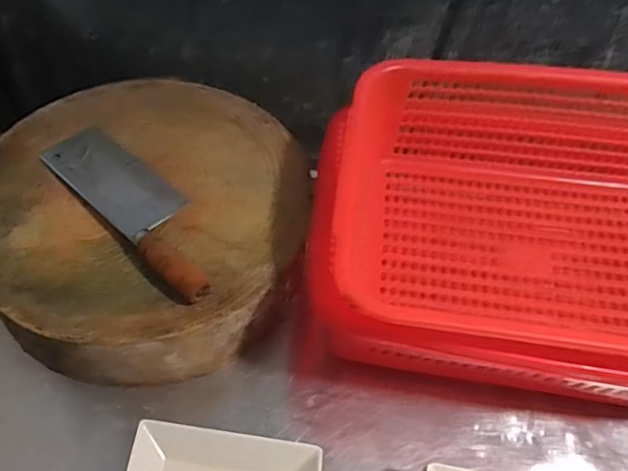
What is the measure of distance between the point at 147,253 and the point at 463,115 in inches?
16.51

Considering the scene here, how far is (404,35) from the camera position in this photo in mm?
1645

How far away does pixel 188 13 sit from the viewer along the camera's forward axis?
1668 millimetres

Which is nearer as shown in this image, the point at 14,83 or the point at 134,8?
the point at 134,8

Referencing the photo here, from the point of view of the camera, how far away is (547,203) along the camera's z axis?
794mm

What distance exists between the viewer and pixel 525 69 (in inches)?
28.87

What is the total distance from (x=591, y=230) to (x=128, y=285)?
0.549m

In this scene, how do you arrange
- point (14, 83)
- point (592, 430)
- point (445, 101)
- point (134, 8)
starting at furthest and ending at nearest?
point (14, 83) → point (134, 8) → point (445, 101) → point (592, 430)

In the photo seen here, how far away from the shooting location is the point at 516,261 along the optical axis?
712mm

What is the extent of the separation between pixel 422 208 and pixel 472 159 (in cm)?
10.0

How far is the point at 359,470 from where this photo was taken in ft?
2.004

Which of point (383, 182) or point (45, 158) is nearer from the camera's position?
point (45, 158)

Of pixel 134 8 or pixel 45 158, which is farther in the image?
pixel 134 8

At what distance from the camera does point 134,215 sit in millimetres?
649

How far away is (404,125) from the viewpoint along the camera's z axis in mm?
753

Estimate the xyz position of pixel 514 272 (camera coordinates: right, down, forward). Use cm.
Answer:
(21.8, 4.5, 70.2)

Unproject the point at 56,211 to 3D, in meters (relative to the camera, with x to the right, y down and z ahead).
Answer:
(-0.309, -0.030, 0.647)

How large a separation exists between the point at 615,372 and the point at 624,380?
0.010 metres

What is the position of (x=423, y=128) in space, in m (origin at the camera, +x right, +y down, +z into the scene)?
(0.127, -0.129, 0.760)

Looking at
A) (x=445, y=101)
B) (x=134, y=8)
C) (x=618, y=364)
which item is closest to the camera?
(x=618, y=364)

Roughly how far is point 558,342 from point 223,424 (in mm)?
360

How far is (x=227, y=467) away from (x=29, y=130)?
1.613 feet

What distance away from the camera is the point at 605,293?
701 mm
